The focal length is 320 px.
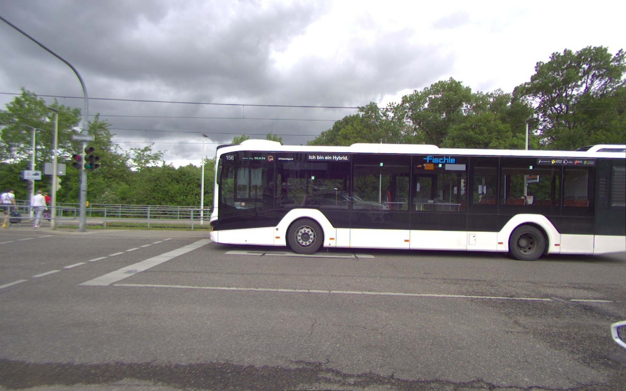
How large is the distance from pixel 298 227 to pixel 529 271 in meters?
5.52

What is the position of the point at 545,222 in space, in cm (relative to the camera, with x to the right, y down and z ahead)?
(620, 64, 862)

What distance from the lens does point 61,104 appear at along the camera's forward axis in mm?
34332

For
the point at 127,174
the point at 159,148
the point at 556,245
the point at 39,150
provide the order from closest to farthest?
the point at 556,245, the point at 39,150, the point at 127,174, the point at 159,148

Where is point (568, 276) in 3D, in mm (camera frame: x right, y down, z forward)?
(5247, 1562, 6647)

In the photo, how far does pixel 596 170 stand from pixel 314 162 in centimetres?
763

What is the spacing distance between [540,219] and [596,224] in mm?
1472

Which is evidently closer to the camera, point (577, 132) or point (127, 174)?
point (127, 174)

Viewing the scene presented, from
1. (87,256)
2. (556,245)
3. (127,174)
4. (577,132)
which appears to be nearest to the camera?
(87,256)

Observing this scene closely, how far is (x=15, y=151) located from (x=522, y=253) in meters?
40.5

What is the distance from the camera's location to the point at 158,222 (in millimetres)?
18349

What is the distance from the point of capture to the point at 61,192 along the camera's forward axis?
28.6m

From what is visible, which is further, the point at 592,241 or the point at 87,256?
the point at 592,241

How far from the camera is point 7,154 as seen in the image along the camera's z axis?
2945 centimetres

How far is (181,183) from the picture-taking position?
93.9 ft

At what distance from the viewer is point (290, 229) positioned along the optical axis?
29.2 ft

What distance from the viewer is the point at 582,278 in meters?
6.52

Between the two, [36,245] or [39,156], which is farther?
[39,156]

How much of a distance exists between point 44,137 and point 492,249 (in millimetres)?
35285

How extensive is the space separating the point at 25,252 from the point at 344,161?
27.0ft

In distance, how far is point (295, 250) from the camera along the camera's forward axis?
347 inches

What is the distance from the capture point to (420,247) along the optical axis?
343 inches

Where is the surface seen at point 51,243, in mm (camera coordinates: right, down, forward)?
(-7537, 1261, 9154)
